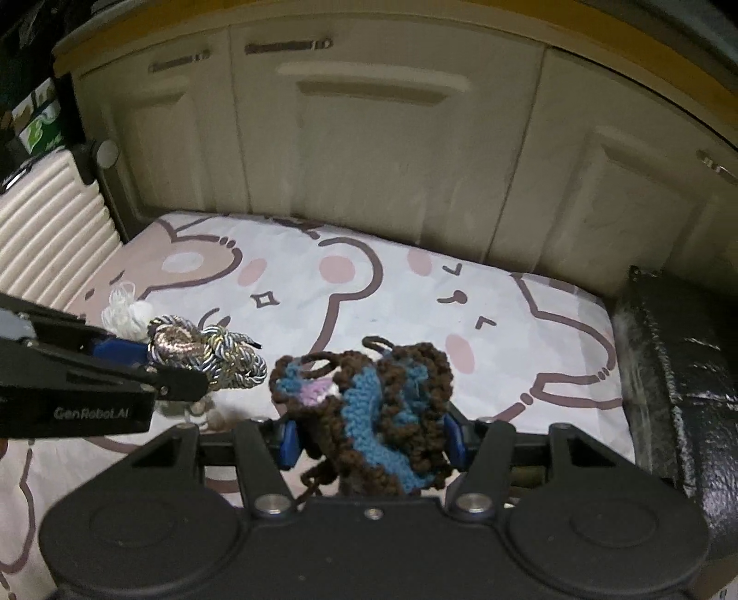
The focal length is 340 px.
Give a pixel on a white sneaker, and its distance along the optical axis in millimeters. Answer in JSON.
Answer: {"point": null, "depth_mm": null}
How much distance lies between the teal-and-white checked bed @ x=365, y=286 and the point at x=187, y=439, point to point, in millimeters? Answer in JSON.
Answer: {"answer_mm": null}
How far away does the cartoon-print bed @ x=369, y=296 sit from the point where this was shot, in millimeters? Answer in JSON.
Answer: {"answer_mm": 380}
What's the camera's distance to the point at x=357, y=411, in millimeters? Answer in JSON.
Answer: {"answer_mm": 104}
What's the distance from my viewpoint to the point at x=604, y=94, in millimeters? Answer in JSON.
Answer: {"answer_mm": 232}
